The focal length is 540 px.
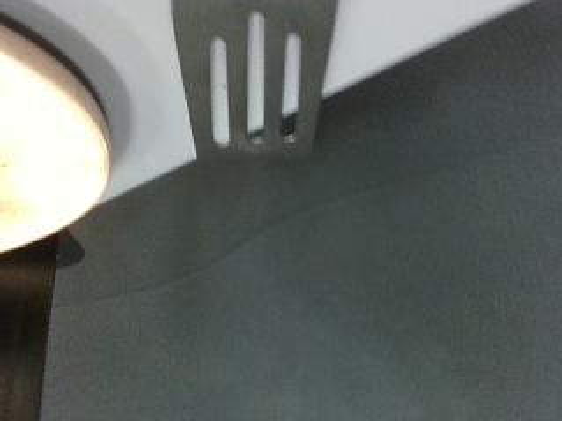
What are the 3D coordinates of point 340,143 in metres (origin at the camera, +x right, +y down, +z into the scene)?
(0.040, -0.044, 0.355)

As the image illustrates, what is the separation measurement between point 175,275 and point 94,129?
25.5cm

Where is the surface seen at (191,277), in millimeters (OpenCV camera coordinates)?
(-64, 47, 384)

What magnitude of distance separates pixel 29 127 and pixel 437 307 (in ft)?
0.697

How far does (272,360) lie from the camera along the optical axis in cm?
31.5

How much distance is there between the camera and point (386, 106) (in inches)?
13.87

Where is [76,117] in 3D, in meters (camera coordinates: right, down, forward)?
(-0.054, -0.025, 0.143)

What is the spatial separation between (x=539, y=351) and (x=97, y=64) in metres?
0.223

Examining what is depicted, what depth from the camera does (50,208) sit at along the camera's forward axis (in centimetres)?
17.8

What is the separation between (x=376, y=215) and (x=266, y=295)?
0.084m

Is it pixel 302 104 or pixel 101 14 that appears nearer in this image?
pixel 101 14

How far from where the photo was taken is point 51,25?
140mm

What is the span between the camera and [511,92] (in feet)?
1.042

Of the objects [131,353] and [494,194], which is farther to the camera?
[131,353]

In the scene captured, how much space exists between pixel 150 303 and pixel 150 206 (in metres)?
0.082

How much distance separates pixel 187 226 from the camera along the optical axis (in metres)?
0.406

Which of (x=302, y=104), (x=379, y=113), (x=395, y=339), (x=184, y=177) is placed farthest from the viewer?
(x=184, y=177)

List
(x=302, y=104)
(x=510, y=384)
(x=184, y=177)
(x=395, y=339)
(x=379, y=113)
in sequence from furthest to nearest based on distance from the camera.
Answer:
1. (x=184, y=177)
2. (x=379, y=113)
3. (x=395, y=339)
4. (x=510, y=384)
5. (x=302, y=104)

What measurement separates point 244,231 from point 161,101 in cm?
20.8

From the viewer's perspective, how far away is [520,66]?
0.321 meters

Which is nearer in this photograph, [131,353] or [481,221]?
[481,221]

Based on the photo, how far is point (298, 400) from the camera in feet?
0.964

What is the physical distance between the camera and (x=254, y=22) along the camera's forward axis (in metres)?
0.146
